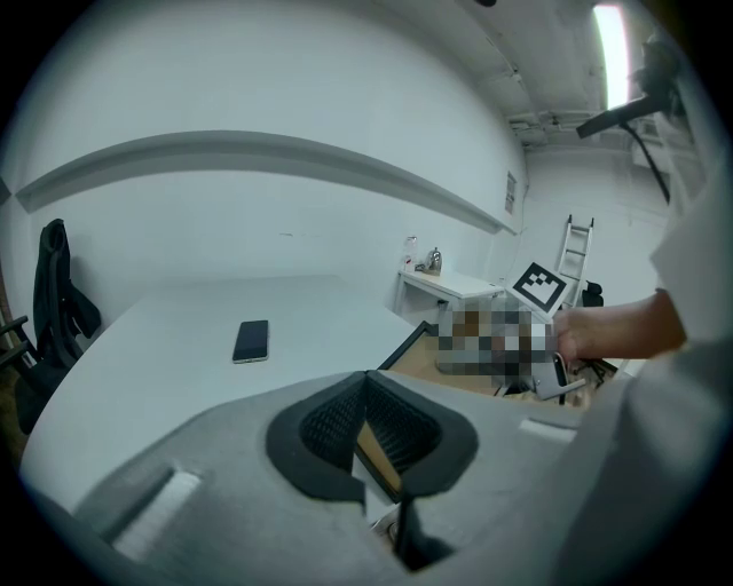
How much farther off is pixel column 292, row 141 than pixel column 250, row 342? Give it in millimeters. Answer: 320
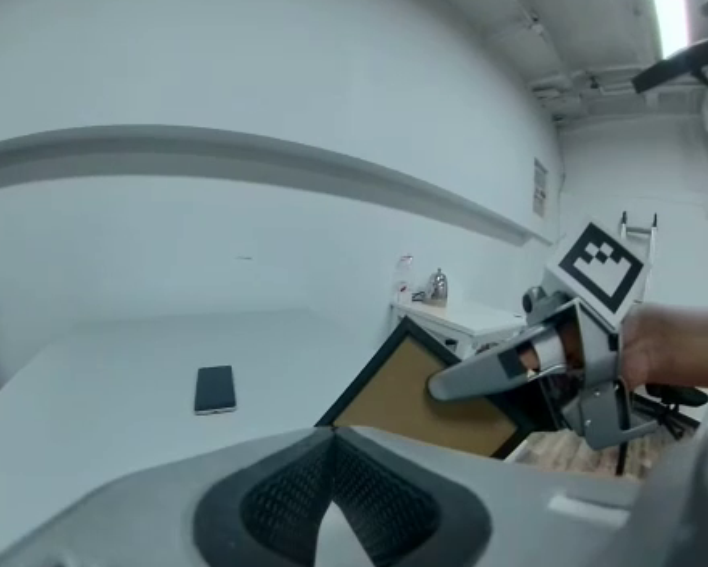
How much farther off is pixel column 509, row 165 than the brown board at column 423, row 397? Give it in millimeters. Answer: 1596
